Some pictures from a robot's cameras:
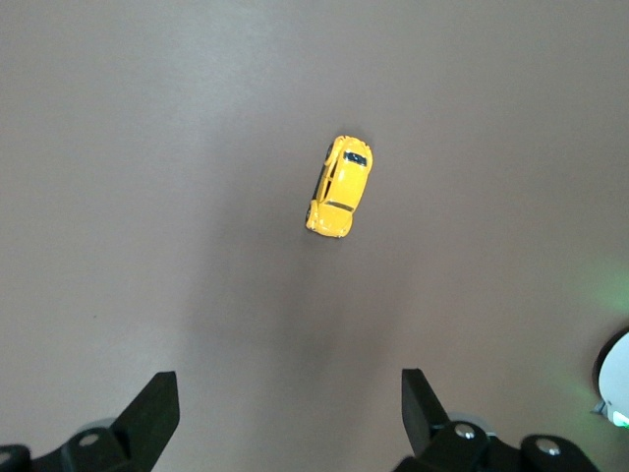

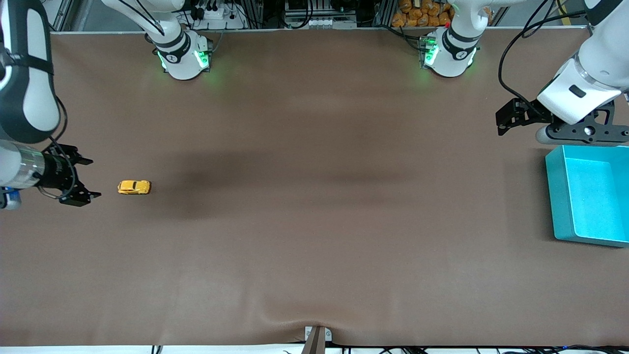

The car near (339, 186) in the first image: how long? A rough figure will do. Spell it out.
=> one hundred eight millimetres
